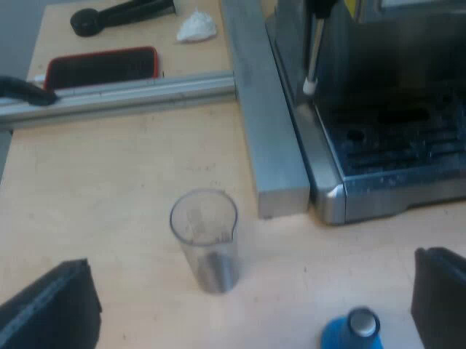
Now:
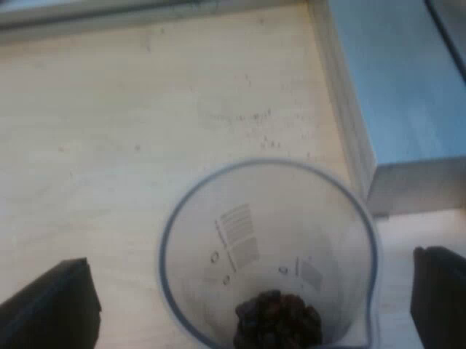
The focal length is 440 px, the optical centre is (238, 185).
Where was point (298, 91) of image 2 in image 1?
[230, 154]
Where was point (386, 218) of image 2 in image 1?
[271, 219]
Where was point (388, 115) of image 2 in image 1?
[266, 169]
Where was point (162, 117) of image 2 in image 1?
[155, 168]
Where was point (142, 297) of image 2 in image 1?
[149, 260]
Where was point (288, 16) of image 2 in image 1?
[226, 110]
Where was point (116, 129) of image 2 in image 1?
[129, 175]
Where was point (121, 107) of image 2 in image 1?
[131, 163]
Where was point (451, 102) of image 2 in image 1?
[294, 163]
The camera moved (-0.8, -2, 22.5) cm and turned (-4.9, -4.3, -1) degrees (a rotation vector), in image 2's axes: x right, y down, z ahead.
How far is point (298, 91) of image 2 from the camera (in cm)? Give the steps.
Same point in image 1: (230, 154)
Lens distortion: small
Corrected for the turn = (230, 154) rotated by (4.9, 4.3, 1) degrees = (264, 116)
Parallax in x = 264 − 298 = -34 px
Pixels from centre = 264 − 238 = 26 px
Depth = (focal length × move right − pixels from centre × move ahead) ÷ parallax = (440 × (-0.8) − 26 × 22.5) ÷ (-34) = (-352 − 585) ÷ (-34) = -937 ÷ (-34) = 27.6 cm
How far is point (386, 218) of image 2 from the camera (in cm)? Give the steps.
Same point in image 1: (271, 219)
Lens distortion: small
Corrected for the turn = (271, 219) rotated by (4.9, 4.3, 1) degrees = (304, 182)
Parallax in x = 304 − 386 = -82 px
Pixels from centre = 304 − 238 = 66 px
Depth = (focal length × move right − pixels from centre × move ahead) ÷ parallax = (440 × (-0.8) − 66 × 22.5) ÷ (-82) = (-352 − 1485) ÷ (-82) = -1837 ÷ (-82) = 22.4 cm
